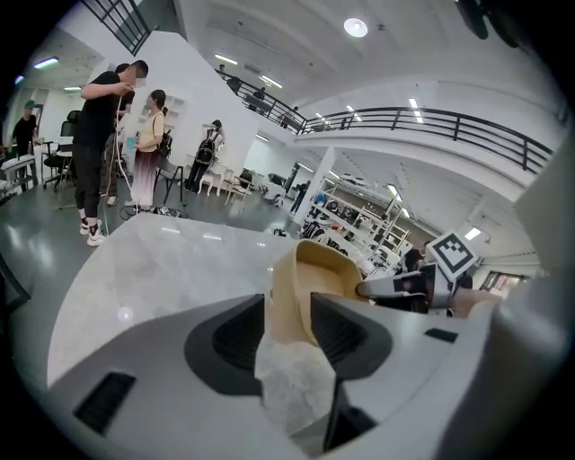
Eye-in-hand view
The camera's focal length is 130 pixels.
I need to know which is nearer the camera, the table seen at (171, 278) or the spot at pixel (233, 180). Return JSON.
Answer:
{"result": "table seen at (171, 278)"}
I need to know which is nearer the camera, the spot at pixel (253, 126) or the spot at pixel (195, 238). Return JSON.
Answer:
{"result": "spot at pixel (195, 238)"}
I need to know which is nearer the camera, the spot at pixel (359, 188) or the spot at pixel (335, 216). Return JSON.
Answer:
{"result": "spot at pixel (359, 188)"}
What's the distance from my viewpoint to the spot at pixel (215, 161)? I need it in metres. Return JSON.
Answer:
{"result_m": 2.55}
